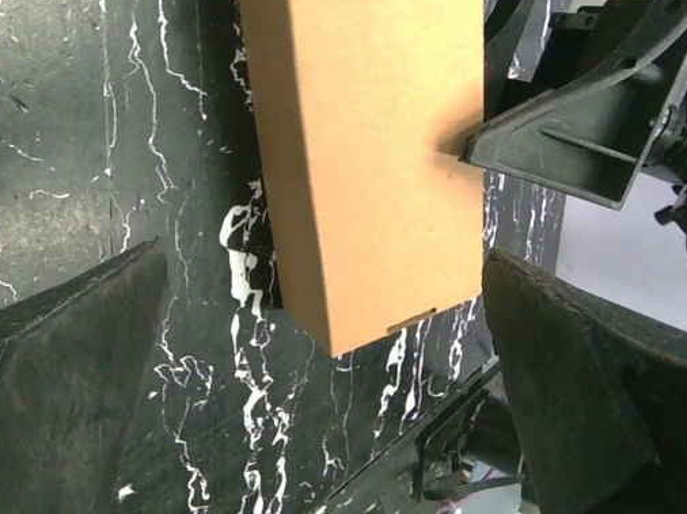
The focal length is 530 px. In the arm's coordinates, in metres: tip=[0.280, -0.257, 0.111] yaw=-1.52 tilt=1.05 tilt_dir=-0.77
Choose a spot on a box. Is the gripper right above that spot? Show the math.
Box: at (363, 15)
Where the gripper would land: (133, 204)
Offset right in the image ≈ 0.068 m
Offset up in the image ≈ 0.071 m
Image right, in the arm's axes = (cos(yaw), sin(yaw)) = (cos(-1.52), sin(-1.52)) = (0.051, -0.999)
Image up, in the arm's axes = (-sin(yaw), cos(yaw)) = (0.999, 0.051)
Move = offset right × image right + offset up × image up = 0.068 × (0.051, -0.999) + 0.071 × (0.999, 0.051) = (0.074, -0.064) m
Goal = tip + move = (0.280, -0.257) + (0.074, -0.064) = (0.354, -0.321) m
Length of the move = √(0.074² + (-0.064)²) = 0.098 m
Lined up (within 0.02 m)? 0.098 ≥ 0.02, so no
